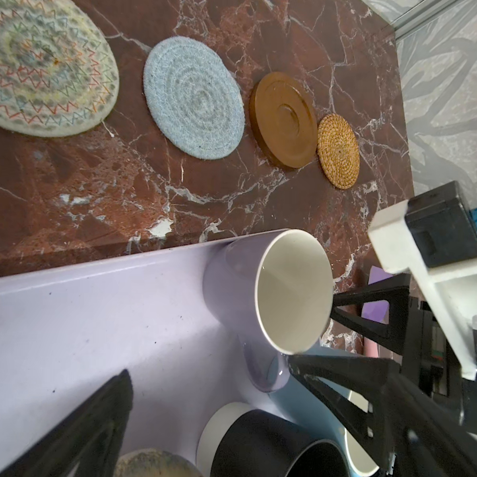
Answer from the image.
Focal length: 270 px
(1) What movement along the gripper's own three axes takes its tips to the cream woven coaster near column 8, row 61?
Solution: Move the gripper 0.157 metres left, 0.105 metres up and 0.142 metres forward.
